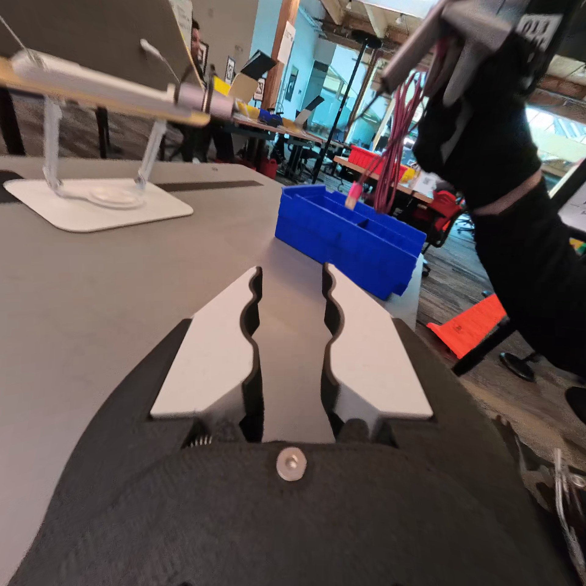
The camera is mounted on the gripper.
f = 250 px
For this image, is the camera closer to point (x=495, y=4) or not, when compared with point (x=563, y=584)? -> no
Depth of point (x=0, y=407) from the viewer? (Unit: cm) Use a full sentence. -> The distance from the camera to point (x=0, y=407) comes out to 16.9 cm.
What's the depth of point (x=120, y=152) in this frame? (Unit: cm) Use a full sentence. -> The distance from the camera to point (x=120, y=152) comes out to 267.7 cm.
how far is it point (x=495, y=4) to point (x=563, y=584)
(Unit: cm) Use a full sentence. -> Measured point to point, point (x=495, y=4) and point (x=563, y=584) are 433.6 cm apart.
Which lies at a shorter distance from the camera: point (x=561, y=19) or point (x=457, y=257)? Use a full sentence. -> Between point (x=457, y=257) and point (x=561, y=19), the nearer to the camera turns out to be point (x=561, y=19).
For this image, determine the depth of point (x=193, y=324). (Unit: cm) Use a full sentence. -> The distance from the camera to point (x=193, y=324) comes out to 9.0 cm.
